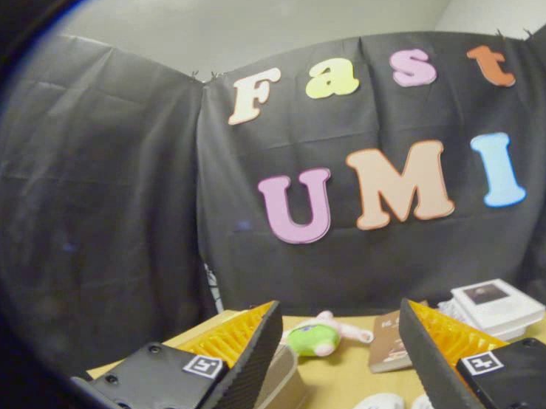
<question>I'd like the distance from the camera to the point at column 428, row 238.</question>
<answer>72.1cm</answer>
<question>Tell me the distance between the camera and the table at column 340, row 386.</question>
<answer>36.5cm</answer>
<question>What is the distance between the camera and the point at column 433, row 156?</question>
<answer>72.5cm</answer>
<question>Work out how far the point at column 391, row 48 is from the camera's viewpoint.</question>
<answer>80.4cm</answer>
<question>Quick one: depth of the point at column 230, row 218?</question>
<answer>110.7cm</answer>
